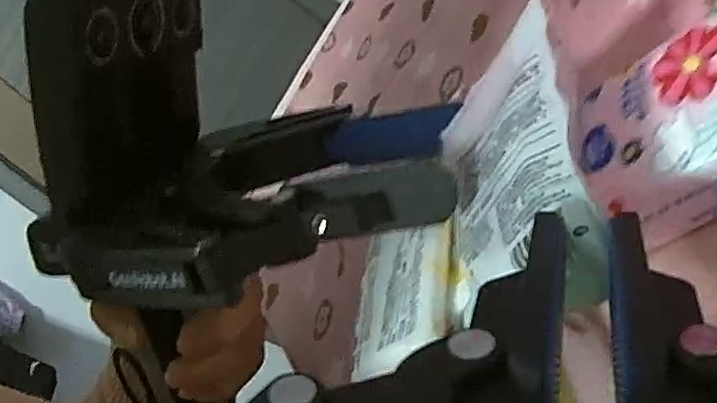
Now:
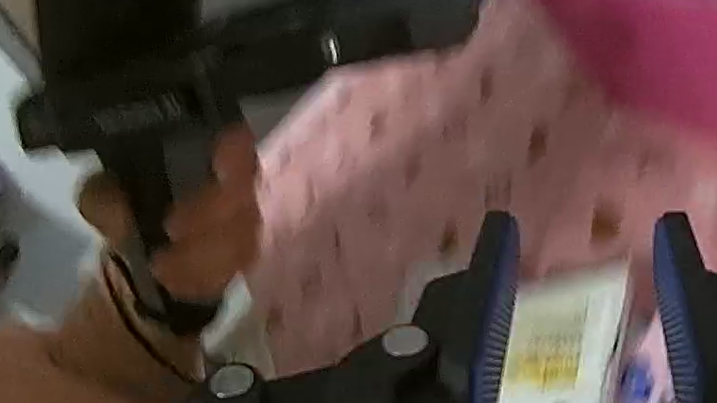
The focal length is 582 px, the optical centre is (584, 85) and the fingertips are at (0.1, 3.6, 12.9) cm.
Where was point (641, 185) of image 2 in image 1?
[576, 9]
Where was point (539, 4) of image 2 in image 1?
out of view
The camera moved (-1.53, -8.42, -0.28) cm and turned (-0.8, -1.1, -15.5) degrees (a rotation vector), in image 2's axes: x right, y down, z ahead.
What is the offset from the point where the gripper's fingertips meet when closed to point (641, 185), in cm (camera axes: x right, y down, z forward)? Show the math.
Match in image 1: (576, 9)
Lens distortion: small
Without the rotation = (576, 9) rotated by (0.8, 1.1, 15.5) degrees = (609, 3)
Disparity in y = 3 - 185 = -182 px
Pixels from centre = 3 - 85 = -82 px
Depth = (focal length × move down - pixels from centre × move ahead) / disparity = (582 × (-8.42) - (-82) × (-0.28)) / (-182) = (-4900.44 - 22.96) / (-182) = -4923.4 / (-182) = 27.1 cm
Right of the camera = (x - centre x) × depth / focal length = (641 - 584) × 27.1 / 582 = 2.7 cm
Down from the camera = (y - centre y) × depth / focal length = (185 - 85) × 27.1 / 582 = 4.7 cm
From the fingertips = (right, down, depth) - fingertips = (2.7, 4.7, 27.1) - (0.1, 3.6, 12.9) = (2.6, 1.1, 14.2) cm
Would closing now pinch that exact spot? no
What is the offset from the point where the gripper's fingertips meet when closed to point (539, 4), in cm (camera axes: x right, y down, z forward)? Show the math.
Match in image 1: out of view, so can't triangulate
Estimated depth ≈ 27.2 cm
Right of the camera = (x - centre x) × depth / focal length = (539 - 584) × 27.2 / 582 = -2.1 cm
Down from the camera = (y - centre y) × depth / focal length = (4 - 85) × 27.2 / 582 = -3.8 cm
From the fingertips = (right, down, depth) - fingertips = (-2.1, -3.8, 27.2) - (0.1, 3.6, 12.9) = (-2.2, -7.4, 14.3) cm
Would closing now pinch that exact spot? no
